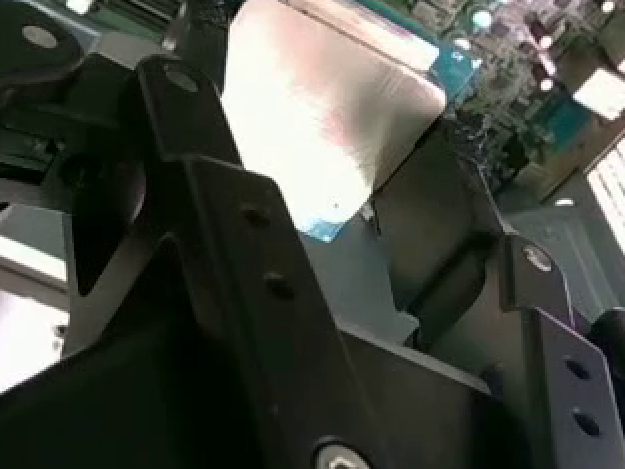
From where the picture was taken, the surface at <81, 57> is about 10 cm away.
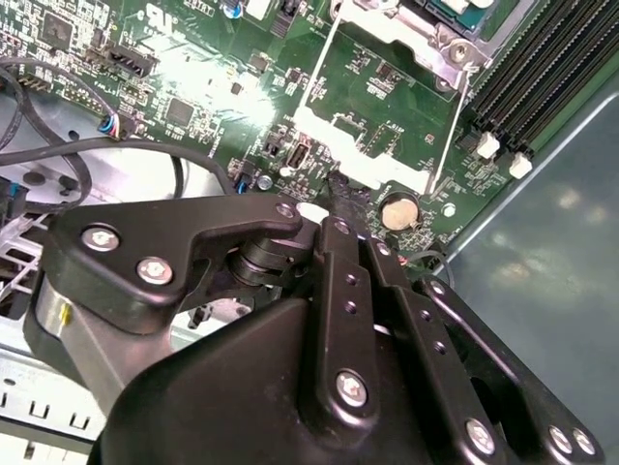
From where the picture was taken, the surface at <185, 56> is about 17 cm away.
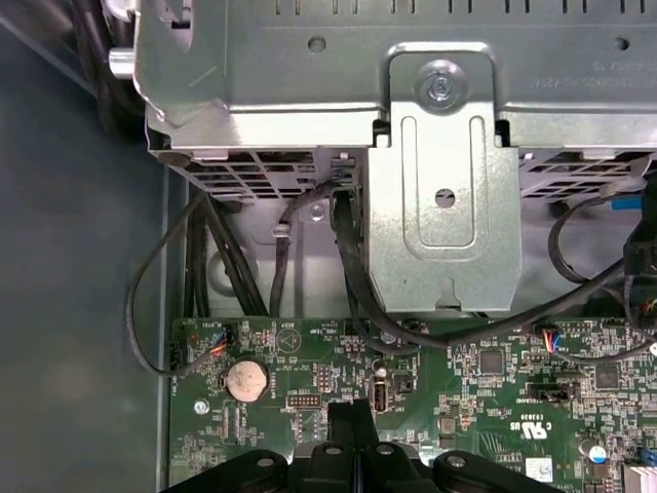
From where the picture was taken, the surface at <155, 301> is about 19 cm away.
